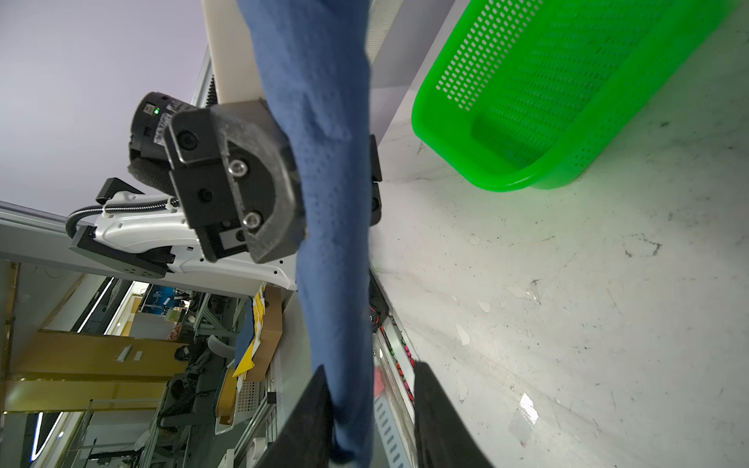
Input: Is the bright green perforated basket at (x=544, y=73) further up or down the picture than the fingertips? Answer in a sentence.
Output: In the picture, the bright green perforated basket at (x=544, y=73) appears further up.
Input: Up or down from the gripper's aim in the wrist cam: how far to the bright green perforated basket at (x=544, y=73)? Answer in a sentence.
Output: In the gripper frame, the vertical correction needed to align with the bright green perforated basket is 10.1 centimetres up.
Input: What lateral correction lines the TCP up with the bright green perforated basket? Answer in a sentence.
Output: I need to move sideways to line up with the bright green perforated basket, and the move is 23.8 centimetres right.
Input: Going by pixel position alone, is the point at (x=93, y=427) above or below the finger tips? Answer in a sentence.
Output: In the image, the point at (x=93, y=427) is below the finger tips.
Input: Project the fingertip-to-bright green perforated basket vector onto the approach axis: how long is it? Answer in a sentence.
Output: For the fingertips to be even with the bright green perforated basket, the arm must advance 33.5 centimetres.
